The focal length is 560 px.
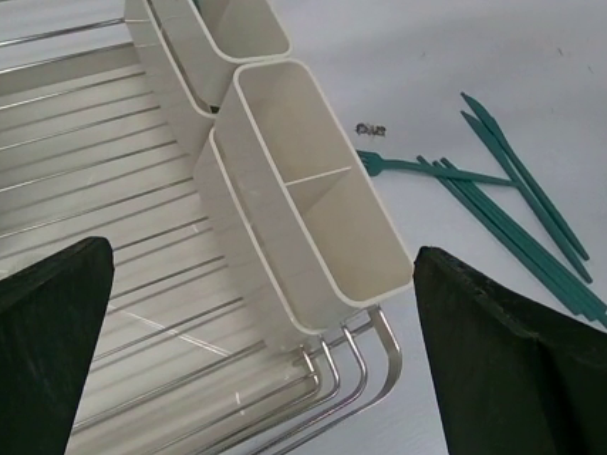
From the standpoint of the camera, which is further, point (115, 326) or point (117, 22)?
point (117, 22)

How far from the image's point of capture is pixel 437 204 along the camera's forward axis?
485 millimetres

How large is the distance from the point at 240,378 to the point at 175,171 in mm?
157

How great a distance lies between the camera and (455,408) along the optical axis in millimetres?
117

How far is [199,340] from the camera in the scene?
1.227ft

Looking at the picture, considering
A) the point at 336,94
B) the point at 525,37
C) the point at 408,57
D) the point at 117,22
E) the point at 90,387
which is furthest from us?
the point at 525,37

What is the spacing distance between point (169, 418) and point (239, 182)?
6.59 inches

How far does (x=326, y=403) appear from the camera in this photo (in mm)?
399

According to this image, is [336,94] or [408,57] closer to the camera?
[336,94]

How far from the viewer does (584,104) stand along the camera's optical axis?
579 mm

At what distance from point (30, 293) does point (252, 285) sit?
0.204 metres

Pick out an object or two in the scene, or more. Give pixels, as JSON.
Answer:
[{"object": "containers", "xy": [297, 181]}]

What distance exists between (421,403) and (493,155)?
0.238 metres

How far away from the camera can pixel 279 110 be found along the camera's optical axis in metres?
0.296

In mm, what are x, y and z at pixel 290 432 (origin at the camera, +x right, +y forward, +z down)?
(-9, 378, 136)

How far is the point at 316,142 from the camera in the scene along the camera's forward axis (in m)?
0.284

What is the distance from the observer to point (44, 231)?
37.1cm

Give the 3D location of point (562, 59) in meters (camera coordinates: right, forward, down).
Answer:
(0.278, 0.597, -0.181)
